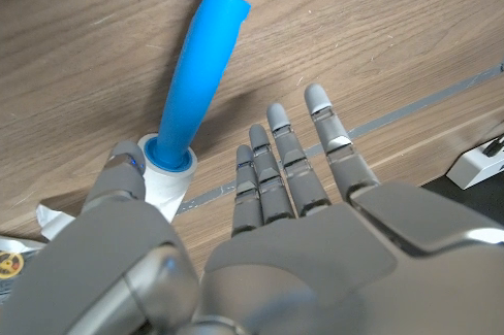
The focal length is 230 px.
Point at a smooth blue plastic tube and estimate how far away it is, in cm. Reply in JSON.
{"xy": [222, 12], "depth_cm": 12.9}
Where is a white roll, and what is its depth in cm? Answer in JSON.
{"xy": [166, 183], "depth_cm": 18.1}
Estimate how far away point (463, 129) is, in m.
0.414
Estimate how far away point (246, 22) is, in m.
0.171
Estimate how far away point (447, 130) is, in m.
0.393
